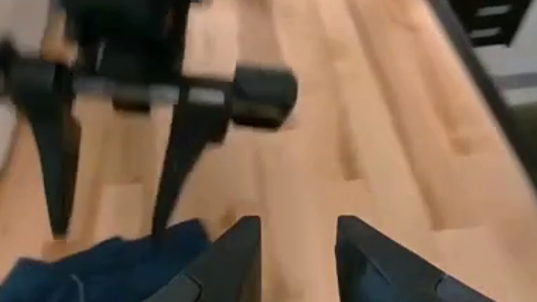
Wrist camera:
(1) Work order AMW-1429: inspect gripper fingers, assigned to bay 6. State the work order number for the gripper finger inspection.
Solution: The work order number is AMW-1429.
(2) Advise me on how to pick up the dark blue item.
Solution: Pinch a raised fold gently between the fingers and lift it slowly so it doesn't snag or slip.
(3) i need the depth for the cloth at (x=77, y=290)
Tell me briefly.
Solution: About 11 in.
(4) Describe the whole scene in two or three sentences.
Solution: A blurry view from a gripper camera shows a light wooden tabletop with a dark blue, fabric-like item at the lower left. A black robotic gripper reaches down toward it from the upper left, and two dark fingers show at the bottom edge. Some dark objects are partly visible at the upper right, beyond the table's edge.
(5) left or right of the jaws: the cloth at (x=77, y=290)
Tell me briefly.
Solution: The cloth at (x=77, y=290)? left.
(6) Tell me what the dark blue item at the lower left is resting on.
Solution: A light wooden surface.
